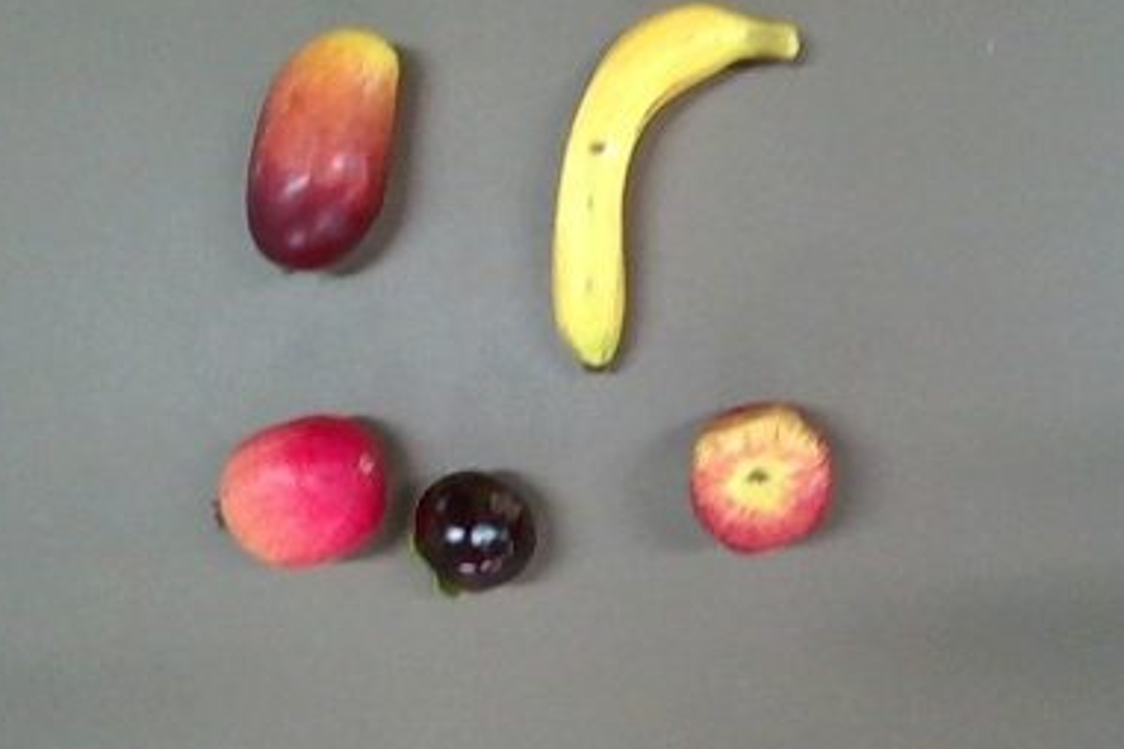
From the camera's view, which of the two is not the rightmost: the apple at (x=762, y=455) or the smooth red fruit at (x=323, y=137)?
the smooth red fruit
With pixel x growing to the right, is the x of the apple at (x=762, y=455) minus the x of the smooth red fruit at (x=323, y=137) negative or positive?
positive
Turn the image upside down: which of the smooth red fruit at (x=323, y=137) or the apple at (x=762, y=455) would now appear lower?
the smooth red fruit
